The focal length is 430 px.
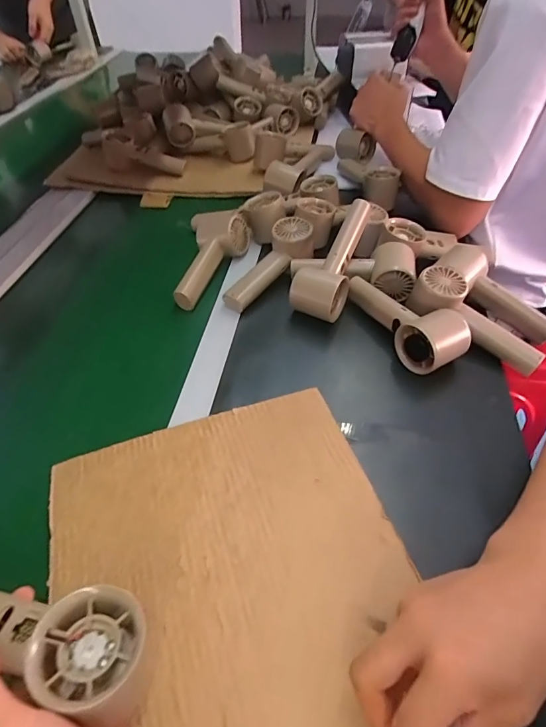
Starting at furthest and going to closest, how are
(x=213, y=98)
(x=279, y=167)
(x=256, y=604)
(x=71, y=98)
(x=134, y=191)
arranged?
(x=71, y=98) → (x=213, y=98) → (x=134, y=191) → (x=279, y=167) → (x=256, y=604)

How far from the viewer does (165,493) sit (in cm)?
37.3

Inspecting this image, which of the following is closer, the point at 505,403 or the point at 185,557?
the point at 185,557

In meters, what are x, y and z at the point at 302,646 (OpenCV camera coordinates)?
(0.021, 0.201, 0.303)

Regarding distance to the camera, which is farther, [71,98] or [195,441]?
[71,98]

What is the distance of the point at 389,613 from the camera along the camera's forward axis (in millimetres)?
313

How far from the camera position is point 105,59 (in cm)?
134.0

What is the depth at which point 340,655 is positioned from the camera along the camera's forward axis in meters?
0.30

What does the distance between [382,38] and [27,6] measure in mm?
1091

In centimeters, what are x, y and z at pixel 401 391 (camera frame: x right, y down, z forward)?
(13.8, 3.0, 45.8)

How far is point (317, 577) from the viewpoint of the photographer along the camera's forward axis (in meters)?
0.33

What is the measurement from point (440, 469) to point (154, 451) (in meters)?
0.27

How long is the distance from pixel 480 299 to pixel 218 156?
545 mm

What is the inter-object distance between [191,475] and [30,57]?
138.2cm

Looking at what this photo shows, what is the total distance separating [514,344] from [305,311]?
233 millimetres

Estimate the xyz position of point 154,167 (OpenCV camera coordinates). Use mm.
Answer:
(-212, -350, 762)

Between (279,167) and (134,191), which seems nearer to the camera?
(279,167)

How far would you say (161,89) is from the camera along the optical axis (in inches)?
32.50

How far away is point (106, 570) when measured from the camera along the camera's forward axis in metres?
0.33

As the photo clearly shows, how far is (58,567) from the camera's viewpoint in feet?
1.10

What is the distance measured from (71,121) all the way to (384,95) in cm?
109.6

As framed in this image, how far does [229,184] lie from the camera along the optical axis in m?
0.73

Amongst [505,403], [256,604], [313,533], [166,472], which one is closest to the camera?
[256,604]
